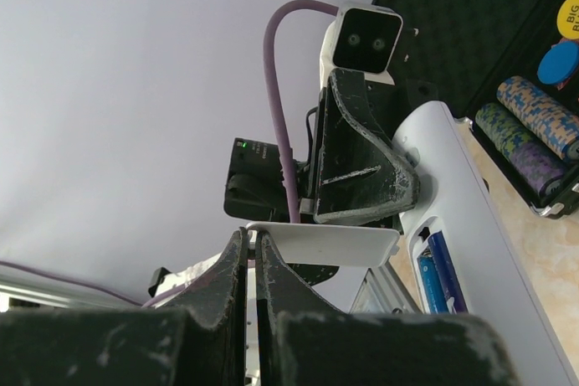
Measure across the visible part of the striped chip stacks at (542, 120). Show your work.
True size: about 4.1 cm
Edge pixels: (533, 132), (558, 102)
Size in the image = sqrt((558 - 533)^2 + (132 - 102)^2) = 39 px
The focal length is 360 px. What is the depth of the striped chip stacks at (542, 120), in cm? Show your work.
Depth = focal length * true size / size in the image = 360 * 4.1 / 39 = 37.8 cm
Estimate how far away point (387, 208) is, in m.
0.163
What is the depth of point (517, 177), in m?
0.438
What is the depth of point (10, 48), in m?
0.654
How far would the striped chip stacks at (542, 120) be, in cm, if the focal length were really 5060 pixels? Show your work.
Depth = focal length * true size / size in the image = 5060 * 4.1 / 39 = 531.9 cm
